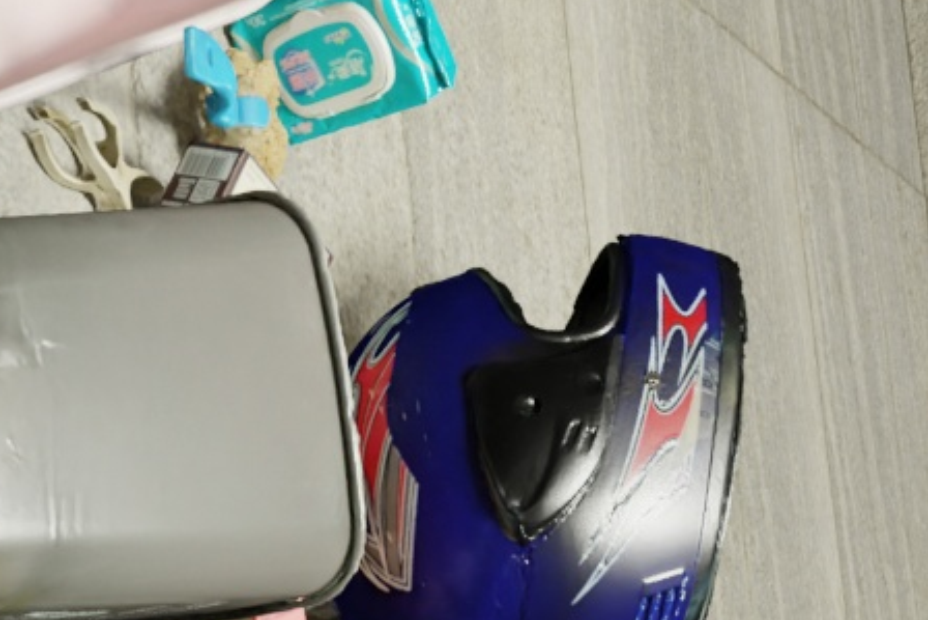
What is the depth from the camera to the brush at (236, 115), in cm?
105.2
